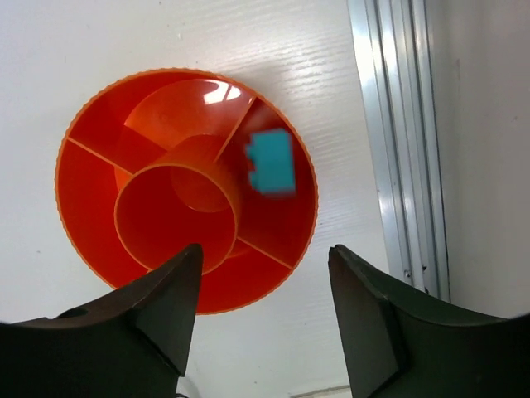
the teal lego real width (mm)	22
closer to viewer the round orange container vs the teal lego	round orange container
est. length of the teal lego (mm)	37
